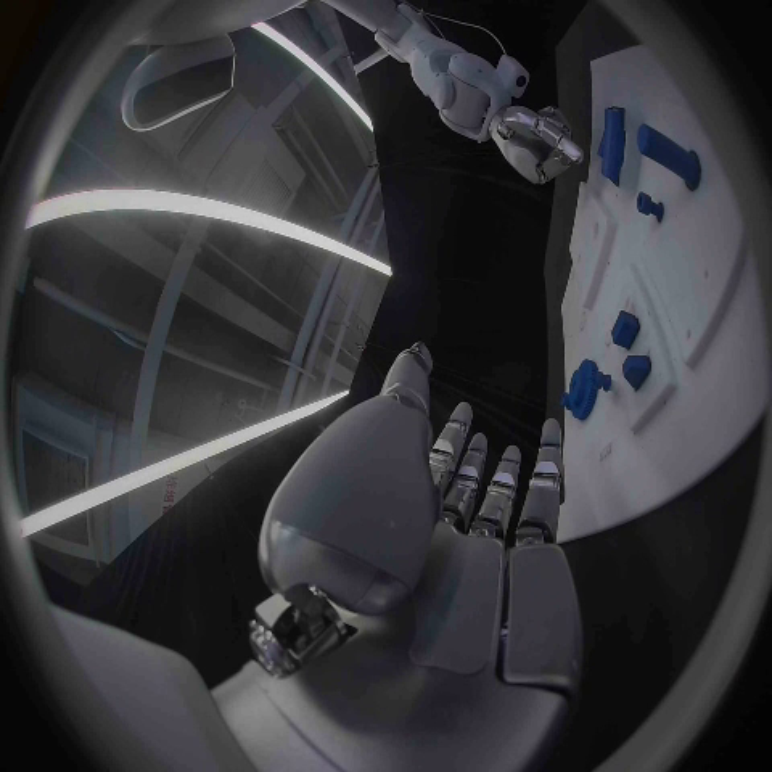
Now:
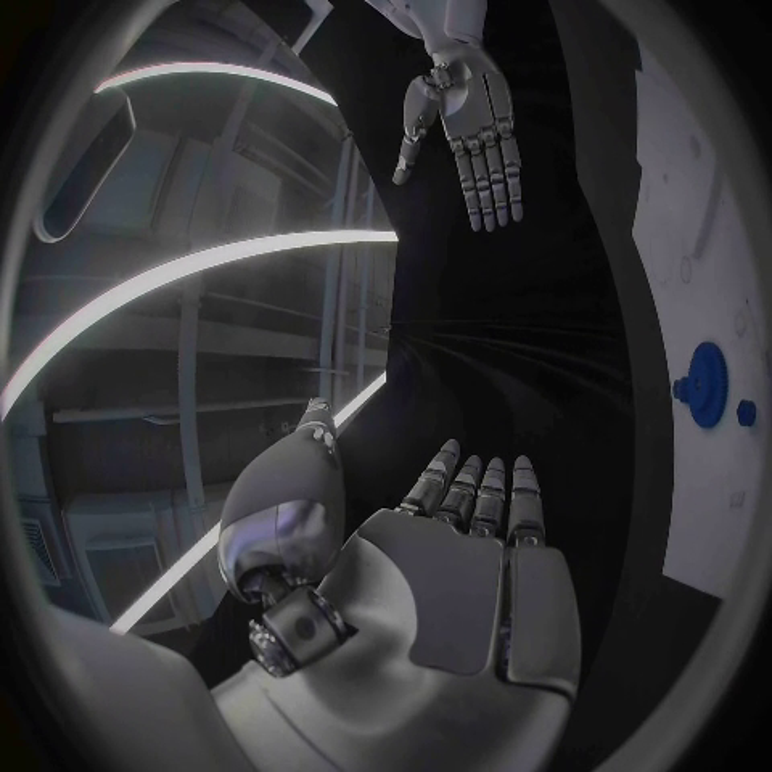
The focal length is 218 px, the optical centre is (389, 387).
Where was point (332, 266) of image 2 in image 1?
[326, 273]
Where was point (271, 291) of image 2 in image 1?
[265, 271]
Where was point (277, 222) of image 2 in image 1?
[290, 210]
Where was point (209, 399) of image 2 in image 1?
[179, 344]
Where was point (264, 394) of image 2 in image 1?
[231, 364]
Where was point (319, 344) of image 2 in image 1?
[295, 340]
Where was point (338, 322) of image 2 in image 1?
[317, 327]
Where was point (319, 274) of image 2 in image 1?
[313, 275]
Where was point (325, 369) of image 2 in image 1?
[295, 365]
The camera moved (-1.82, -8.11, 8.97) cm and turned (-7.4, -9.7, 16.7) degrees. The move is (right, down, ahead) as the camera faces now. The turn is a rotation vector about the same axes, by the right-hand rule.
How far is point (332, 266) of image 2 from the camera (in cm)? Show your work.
Match in image 1: (326, 273)
Lens distortion: too large to triangulate
Depth: about 257.0 cm
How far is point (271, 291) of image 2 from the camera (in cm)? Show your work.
Match in image 1: (265, 271)
Lens distortion: too large to triangulate
Depth: about 213.0 cm
